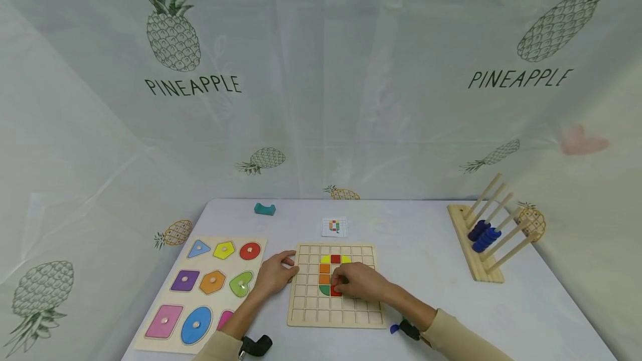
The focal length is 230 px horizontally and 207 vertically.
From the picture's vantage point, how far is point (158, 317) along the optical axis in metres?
0.52

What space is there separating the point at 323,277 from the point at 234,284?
8.84 inches

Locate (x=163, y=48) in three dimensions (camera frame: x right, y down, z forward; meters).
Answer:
(-0.261, -0.244, 0.381)

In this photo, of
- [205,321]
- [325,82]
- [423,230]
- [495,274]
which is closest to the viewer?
[325,82]

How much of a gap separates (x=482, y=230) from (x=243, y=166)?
0.67 m

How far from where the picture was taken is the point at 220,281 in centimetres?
58.2

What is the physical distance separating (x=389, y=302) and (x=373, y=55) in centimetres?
50.2

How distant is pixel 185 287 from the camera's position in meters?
0.57

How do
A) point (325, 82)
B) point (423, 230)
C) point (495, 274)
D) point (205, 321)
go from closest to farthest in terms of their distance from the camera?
1. point (325, 82)
2. point (205, 321)
3. point (495, 274)
4. point (423, 230)

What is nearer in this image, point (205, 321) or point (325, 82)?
point (325, 82)

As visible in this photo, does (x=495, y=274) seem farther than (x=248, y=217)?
No

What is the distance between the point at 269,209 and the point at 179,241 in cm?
28.9

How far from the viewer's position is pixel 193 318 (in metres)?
0.52

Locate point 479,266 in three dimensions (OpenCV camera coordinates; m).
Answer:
(0.404, 0.244, 0.583)

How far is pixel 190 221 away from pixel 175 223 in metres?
0.05

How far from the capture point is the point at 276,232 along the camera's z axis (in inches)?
27.11

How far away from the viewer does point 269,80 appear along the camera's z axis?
0.43 m

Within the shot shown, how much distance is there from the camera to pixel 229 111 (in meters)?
0.50

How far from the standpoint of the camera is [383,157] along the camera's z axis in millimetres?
604

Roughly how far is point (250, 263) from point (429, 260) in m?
0.48

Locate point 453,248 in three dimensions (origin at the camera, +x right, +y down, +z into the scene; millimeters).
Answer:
(367, 209, 633)

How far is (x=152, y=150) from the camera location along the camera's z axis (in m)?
0.55

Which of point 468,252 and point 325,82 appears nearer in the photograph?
point 325,82
